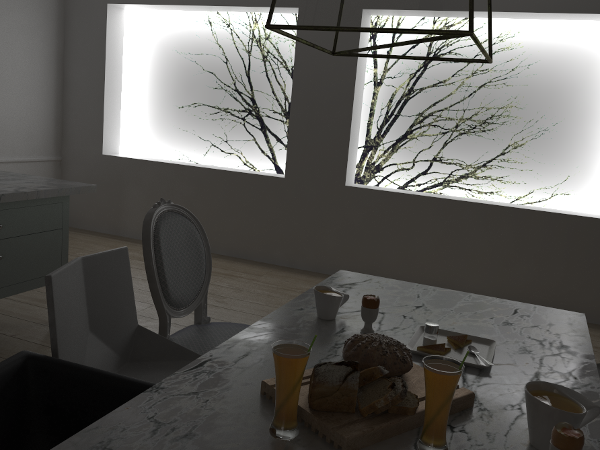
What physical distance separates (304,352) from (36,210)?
2.17m

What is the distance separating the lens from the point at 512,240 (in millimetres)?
4006

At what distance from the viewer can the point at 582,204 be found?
418cm

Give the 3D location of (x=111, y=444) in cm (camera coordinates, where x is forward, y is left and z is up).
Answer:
(100, 31, -36)

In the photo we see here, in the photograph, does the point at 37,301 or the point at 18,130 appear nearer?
the point at 37,301

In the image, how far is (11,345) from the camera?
2773 millimetres

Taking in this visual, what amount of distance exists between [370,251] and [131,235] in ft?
7.05

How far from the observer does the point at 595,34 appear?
4.02 metres

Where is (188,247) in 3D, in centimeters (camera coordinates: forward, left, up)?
(209, 39, -8)

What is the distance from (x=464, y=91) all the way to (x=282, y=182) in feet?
4.99

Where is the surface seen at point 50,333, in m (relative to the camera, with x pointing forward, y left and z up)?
(1.37, 0.57, -0.25)

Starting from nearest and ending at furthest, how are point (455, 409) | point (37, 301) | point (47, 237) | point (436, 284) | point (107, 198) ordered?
point (455, 409) → point (47, 237) → point (37, 301) → point (436, 284) → point (107, 198)

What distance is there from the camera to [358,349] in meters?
1.27

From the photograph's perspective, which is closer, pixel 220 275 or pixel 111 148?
pixel 220 275

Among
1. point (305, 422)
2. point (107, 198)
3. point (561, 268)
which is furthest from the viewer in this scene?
point (107, 198)

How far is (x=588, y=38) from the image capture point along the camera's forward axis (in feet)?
13.2

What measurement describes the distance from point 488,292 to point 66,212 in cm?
276

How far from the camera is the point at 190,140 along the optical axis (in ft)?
17.5

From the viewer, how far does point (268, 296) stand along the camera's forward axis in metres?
3.84

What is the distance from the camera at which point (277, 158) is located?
16.5 ft

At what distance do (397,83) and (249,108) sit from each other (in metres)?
1.29

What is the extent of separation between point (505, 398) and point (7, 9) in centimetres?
479

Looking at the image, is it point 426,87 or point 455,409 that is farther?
point 426,87
